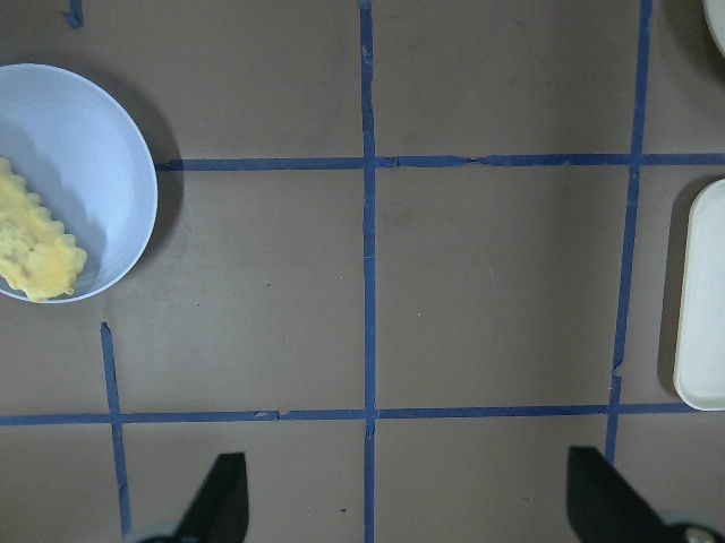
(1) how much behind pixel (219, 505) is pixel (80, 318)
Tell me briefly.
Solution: 363 mm more distance.
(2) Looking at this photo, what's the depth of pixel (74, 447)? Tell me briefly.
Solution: Looks like 507 mm.
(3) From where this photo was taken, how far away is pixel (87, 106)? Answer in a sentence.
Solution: The camera is 437 mm from pixel (87, 106).
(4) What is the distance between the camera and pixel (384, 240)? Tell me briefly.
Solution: Roughly 474 mm from the viewpoint.
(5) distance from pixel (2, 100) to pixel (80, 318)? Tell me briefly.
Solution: Close to 196 mm.
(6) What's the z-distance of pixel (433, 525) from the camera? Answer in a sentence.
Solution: I'd say 532 mm.
